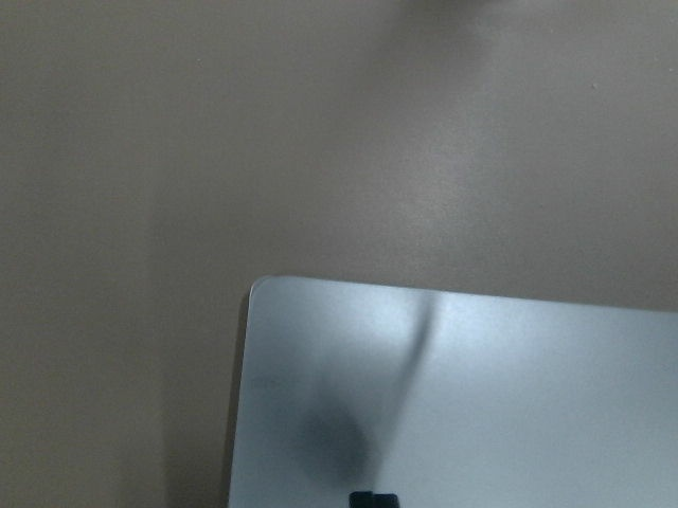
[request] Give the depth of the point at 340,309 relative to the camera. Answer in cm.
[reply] 26.2
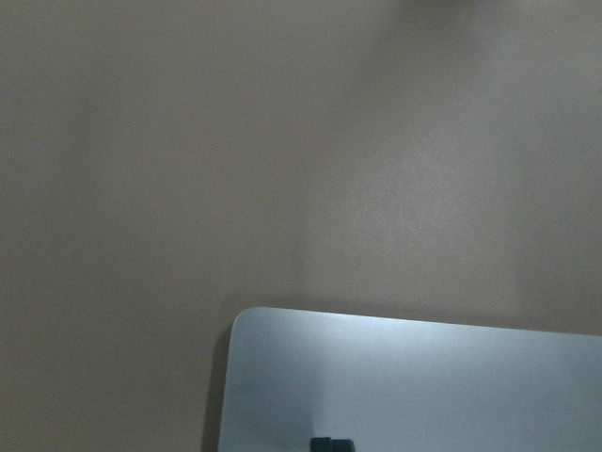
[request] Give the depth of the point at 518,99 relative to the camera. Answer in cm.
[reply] 27.6
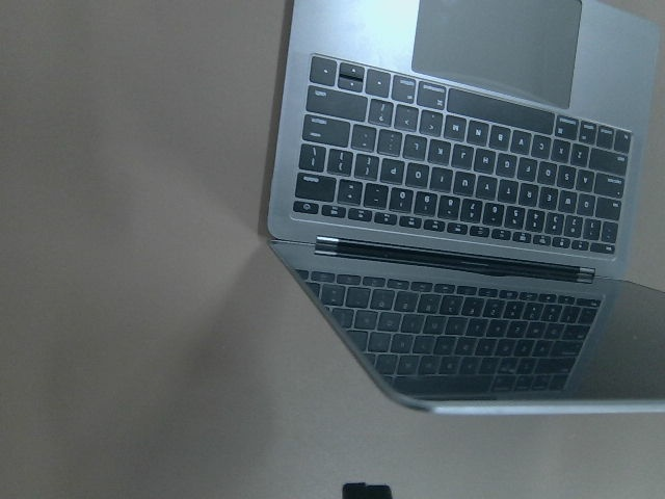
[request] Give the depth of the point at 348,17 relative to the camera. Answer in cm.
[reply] 31.3
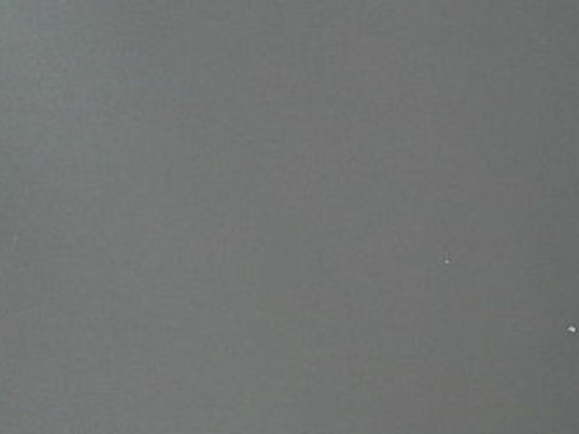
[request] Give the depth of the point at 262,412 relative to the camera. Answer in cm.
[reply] 38.0
